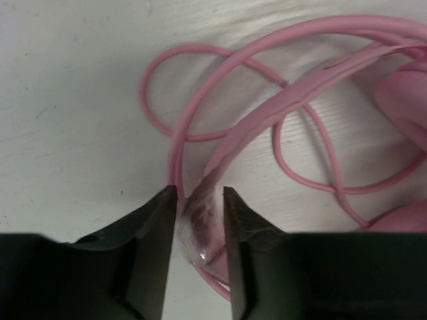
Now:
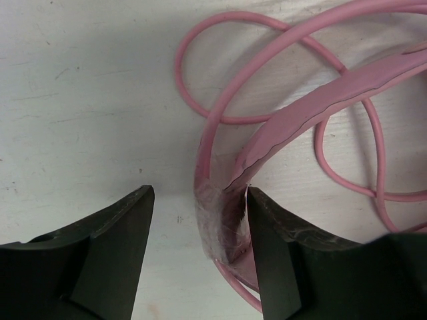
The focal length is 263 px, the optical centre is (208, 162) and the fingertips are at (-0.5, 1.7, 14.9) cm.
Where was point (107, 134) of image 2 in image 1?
[87, 162]
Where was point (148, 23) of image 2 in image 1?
[112, 62]
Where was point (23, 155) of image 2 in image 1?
[11, 190]
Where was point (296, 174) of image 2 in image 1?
[263, 180]
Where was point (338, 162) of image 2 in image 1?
[298, 164]
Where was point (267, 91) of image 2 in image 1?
[224, 109]
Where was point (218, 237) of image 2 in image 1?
[192, 243]
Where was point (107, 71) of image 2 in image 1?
[81, 106]
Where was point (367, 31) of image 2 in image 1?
[301, 50]
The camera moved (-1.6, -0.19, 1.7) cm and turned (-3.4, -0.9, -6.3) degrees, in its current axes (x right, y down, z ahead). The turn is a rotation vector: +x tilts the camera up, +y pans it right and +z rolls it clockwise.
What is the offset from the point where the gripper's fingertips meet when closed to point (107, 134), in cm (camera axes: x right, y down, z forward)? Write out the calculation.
Match in image 1: (87, 162)
Lens distortion: small
Without the rotation = (87, 162) rotated by (3.4, 0.9, 6.3) degrees = (93, 133)
Parallax in x = 93 - 107 = -14 px
Pixels from centre = 93 - 208 = -115 px
Depth = (focal length * move right - pixels from centre * move ahead) / parallax = (263 * (-1.6) - (-115) * 1.7) / (-14) = (-420.8 - (-195.5)) / (-14) = -225.3 / (-14) = 16.1 cm
Right of the camera = (x - centre x) * depth / focal length = (107 - 208) * 16.1 / 263 = -6.2 cm
Down from the camera = (y - centre y) * depth / focal length = (134 - 162) * 16.1 / 263 = -1.7 cm
From the fingertips = (right, down, depth) - fingertips = (-6.2, -1.7, 16.1) - (-0.5, 1.7, 14.9) = (-5.7, -3.4, 1.2) cm
Between the fingers? no
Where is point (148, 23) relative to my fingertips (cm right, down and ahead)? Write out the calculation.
Match in image 1: (112, 62)
Lens distortion: small
Without the rotation = (112, 62) rotated by (3.4, 0.9, 6.3) degrees = (127, 34)
Parallax in x = 127 - 148 = -21 px
Pixels from centre = 127 - 208 = -81 px
Depth = (focal length * move right - pixels from centre * move ahead) / parallax = (263 * (-1.6) - (-81) * 1.7) / (-21) = (-420.8 - (-137.7)) / (-21) = -283.1 / (-21) = 13.5 cm
Right of the camera ~ -3.1 cm
Down from the camera ~ -7.3 cm
From the fingertips = (right, down, depth) - fingertips = (-3.1, -7.3, 13.5) - (-0.5, 1.7, 14.9) = (-2.6, -9.0, -1.4) cm
Between the fingers? no
